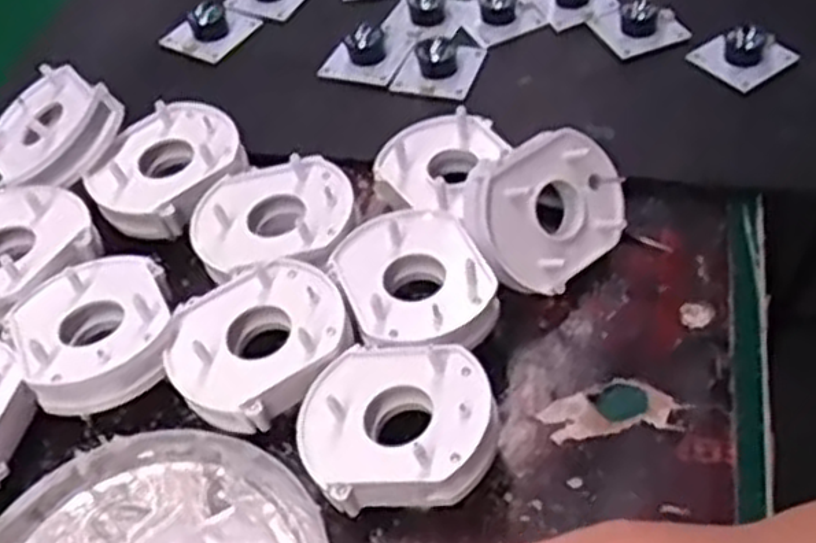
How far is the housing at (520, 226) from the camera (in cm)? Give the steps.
Opposite edges: (482, 254), (616, 168)
Actual size ≈ 6.8 cm
Size in pixels = √((616 - 482)² + (254 - 168)²) = 159 px
Focal length ≈ 940 px
Depth = focal length · actual size / size in pixels = 940 · 6.8 / 159 = 40.2 cm
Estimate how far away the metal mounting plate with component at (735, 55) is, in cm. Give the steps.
Opposite edges: (685, 57), (799, 57)
Actual size ≈ 6.1 cm
Size in pixels = 799 - 685 = 114 px
Depth = focal length · actual size / size in pixels = 940 · 6.1 / 114 = 50.3 cm
